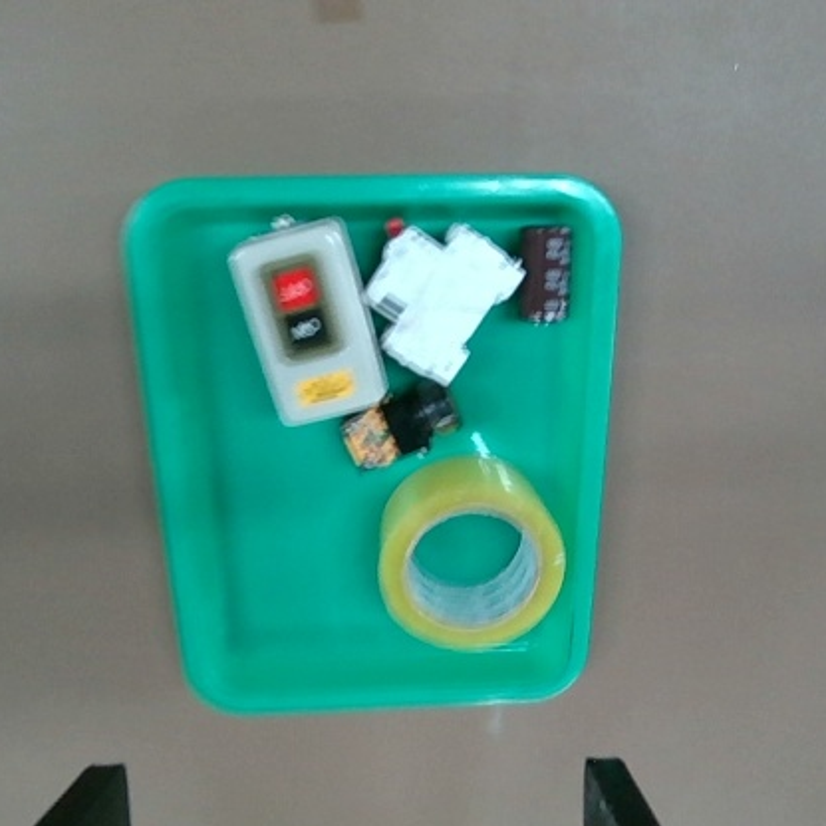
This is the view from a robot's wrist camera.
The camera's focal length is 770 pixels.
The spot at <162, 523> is 2.0 centimeters above the work surface.
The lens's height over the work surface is 44.7 centimeters.
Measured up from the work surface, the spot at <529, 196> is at 2.3 centimeters.
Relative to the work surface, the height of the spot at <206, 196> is 2.0 centimeters.
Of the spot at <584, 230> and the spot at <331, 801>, the spot at <584, 230> is higher.
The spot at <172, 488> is 2.0 centimeters above the work surface.
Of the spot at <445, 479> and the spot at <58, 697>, the spot at <58, 697> is lower.
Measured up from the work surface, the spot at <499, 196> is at 2.2 centimeters.
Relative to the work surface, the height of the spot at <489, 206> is 1.5 centimeters.
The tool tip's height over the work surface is 31.8 centimeters.
